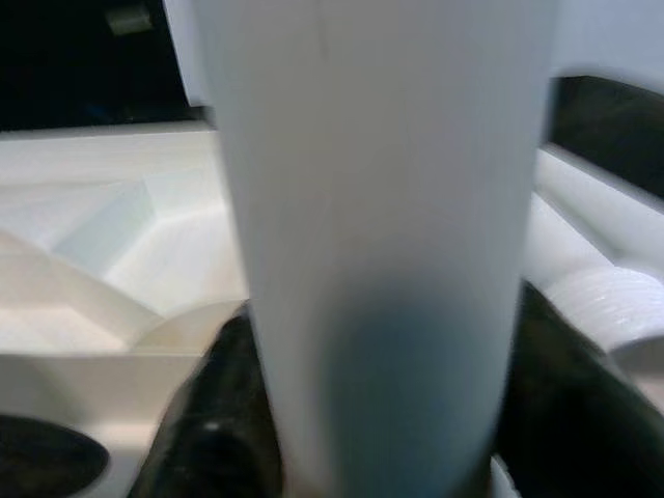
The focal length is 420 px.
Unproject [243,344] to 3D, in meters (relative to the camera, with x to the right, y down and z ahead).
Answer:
(-0.014, 0.016, 0.066)

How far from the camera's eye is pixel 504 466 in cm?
6.2

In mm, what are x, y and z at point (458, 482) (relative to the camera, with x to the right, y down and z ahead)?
(18, 34, 59)

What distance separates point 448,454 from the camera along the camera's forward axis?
2.23 inches

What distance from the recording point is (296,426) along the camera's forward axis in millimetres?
59

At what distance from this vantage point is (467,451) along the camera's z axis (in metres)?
0.058

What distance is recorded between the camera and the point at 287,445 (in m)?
0.061

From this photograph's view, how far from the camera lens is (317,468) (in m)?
0.059

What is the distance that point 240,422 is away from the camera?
56 mm

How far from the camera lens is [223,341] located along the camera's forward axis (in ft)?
0.223

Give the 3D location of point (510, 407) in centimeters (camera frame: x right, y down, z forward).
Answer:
(2.6, 2.3, 6.0)

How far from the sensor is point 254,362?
0.208 ft

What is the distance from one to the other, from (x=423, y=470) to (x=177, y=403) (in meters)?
0.035
